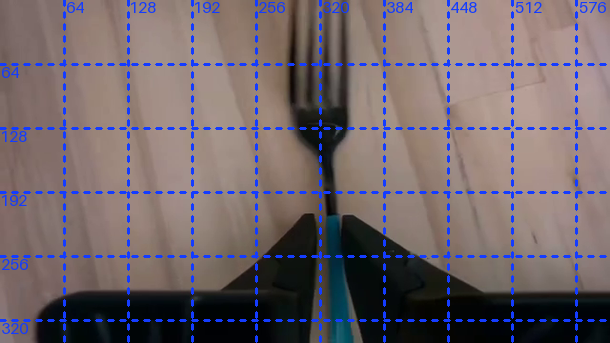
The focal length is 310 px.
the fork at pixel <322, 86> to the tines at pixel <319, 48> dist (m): 0.014
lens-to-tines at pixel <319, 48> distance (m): 0.109
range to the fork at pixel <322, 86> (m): 0.107
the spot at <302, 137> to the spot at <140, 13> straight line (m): 0.074
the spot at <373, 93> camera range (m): 0.115
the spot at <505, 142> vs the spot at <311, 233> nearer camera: spot at <311, 233>
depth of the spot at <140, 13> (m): 0.110
